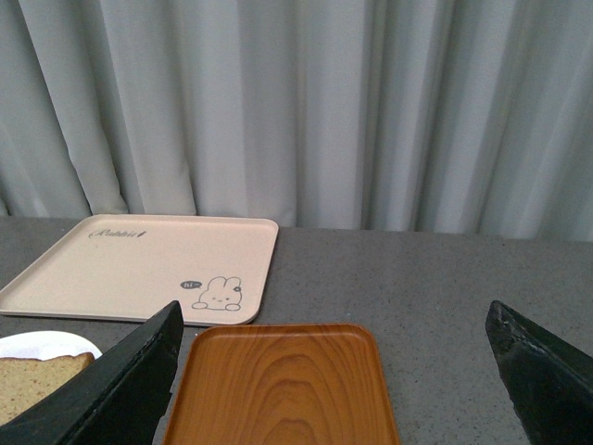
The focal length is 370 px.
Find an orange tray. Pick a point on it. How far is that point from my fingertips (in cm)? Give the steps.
Where the fingertips would meet: at (325, 309), depth ≈ 10.0 cm
Orange tray: at (297, 384), depth ≈ 40.0 cm
Forward = object depth - fingertip depth = 40.0 - 10.0 = 30.0 cm
Right of the fingertips ≈ -0.7 cm
Down from the fingertips ≈ 14.9 cm
Distance = sqrt(forward^2 + right^2 + down^2) = sqrt(30.0^2 + (-0.7)^2 + 14.9^2) = 33.5 cm
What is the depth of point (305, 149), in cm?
63.1
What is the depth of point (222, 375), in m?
0.411
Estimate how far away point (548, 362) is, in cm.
7.7
